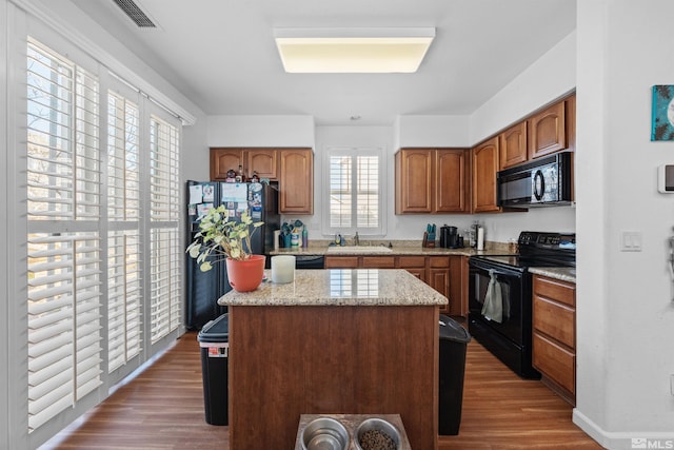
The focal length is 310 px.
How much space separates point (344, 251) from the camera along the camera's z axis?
3.83m

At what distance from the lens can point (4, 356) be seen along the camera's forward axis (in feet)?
4.84

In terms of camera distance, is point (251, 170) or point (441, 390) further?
point (251, 170)

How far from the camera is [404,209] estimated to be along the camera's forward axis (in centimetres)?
409

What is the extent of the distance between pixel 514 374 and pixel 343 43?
2.92 meters

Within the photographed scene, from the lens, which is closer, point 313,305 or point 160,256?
point 313,305

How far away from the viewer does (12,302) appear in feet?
4.97

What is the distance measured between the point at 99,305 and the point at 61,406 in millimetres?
567

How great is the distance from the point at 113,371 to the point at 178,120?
7.71 ft

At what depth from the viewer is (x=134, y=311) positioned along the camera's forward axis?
8.07 feet

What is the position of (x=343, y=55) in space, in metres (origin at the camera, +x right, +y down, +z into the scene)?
(0.05, -1.35, 2.48)

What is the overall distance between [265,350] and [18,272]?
1296 millimetres

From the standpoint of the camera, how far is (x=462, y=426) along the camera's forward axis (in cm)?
190

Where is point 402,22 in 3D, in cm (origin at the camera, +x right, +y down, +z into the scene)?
(46, -140, 217)

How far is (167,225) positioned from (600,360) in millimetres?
3430

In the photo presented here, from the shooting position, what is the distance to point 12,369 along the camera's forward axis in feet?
4.94

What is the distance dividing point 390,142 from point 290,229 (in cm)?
188

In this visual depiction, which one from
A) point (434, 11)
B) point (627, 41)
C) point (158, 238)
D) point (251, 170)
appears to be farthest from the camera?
point (251, 170)

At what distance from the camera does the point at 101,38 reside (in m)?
2.15

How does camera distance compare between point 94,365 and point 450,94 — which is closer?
point 94,365

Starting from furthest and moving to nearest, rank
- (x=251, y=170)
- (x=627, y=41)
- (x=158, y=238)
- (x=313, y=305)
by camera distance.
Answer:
(x=251, y=170)
(x=158, y=238)
(x=627, y=41)
(x=313, y=305)

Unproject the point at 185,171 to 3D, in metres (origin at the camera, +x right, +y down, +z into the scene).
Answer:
(-1.67, -0.59, 3.45)

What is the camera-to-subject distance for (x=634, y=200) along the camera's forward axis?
1.69m
